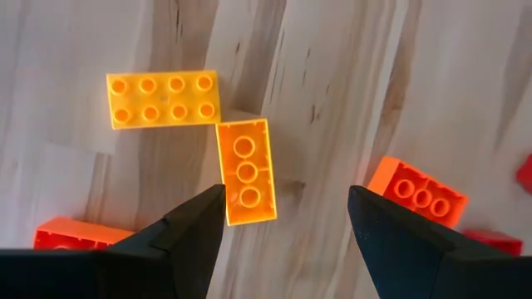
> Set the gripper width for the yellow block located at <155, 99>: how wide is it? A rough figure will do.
About 3 centimeters.
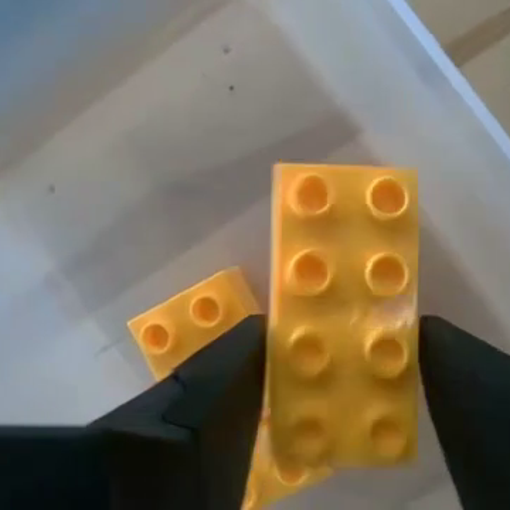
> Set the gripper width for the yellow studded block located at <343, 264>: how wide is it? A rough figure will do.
About 3 centimeters.
